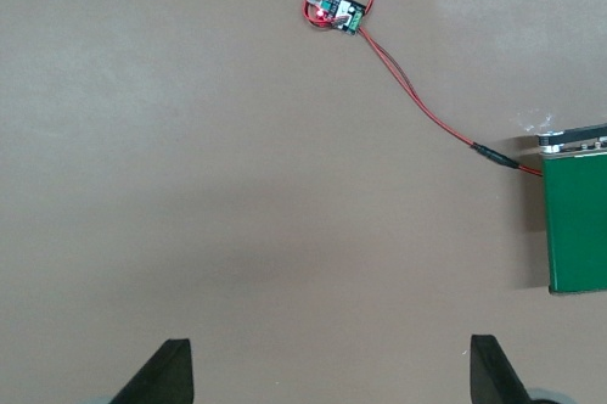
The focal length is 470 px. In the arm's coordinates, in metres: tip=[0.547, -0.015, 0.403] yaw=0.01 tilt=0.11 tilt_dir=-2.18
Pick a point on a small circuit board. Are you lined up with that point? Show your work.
Small circuit board: at (342, 11)
Going straight down, the gripper lands at: (376, 161)
Offset right in the image ≈ -0.035 m
Offset up in the image ≈ 0.174 m
Image right, in the arm's axes = (cos(yaw), sin(yaw)) = (cos(0.01), sin(0.01)) = (1.000, 0.010)
Image up, in the arm's axes = (-sin(yaw), cos(yaw)) = (-0.010, 1.000)
Move = offset right × image right + offset up × image up = -0.035 × (1.000, 0.010) + 0.174 × (-0.010, 1.000) = (-0.037, 0.174) m
Target = tip + move = (0.547, -0.015) + (-0.037, 0.174) = (0.510, 0.159) m
Length of the move = √((-0.037)² + 0.174²) = 0.178 m
Lined up (within 0.02 m)? 0.178 ≥ 0.02, so no
